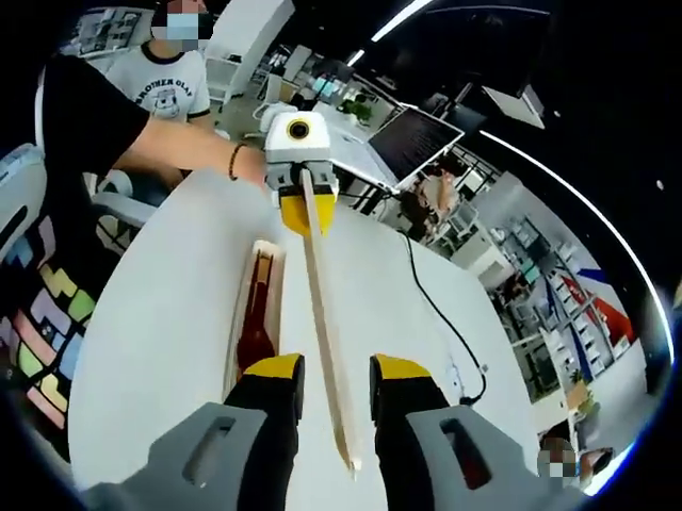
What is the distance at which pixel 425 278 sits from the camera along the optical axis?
0.59m

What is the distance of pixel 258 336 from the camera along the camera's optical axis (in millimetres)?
218

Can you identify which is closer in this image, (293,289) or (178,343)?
(178,343)

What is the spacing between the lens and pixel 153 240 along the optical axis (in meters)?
0.22

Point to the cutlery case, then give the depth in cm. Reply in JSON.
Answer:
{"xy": [256, 309], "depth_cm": 25.6}

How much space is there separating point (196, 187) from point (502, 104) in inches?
137.19

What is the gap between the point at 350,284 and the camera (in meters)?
0.39

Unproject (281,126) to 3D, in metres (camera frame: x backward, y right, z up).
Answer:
(-0.216, -0.064, 0.144)

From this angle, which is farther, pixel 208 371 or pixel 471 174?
pixel 471 174

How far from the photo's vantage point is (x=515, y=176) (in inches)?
142.11

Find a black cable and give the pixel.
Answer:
[442,314]

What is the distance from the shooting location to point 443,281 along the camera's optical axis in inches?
25.77

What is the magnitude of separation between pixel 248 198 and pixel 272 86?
8.713 feet

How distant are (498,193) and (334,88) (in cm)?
400.2

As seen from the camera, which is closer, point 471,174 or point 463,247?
point 463,247

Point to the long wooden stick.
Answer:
(325, 341)

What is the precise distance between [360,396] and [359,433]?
0.05 meters

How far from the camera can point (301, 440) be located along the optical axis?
6.80 inches

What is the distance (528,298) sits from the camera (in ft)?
8.69

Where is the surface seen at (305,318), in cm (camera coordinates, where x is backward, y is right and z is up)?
(-29.2, -4.6, -8.7)
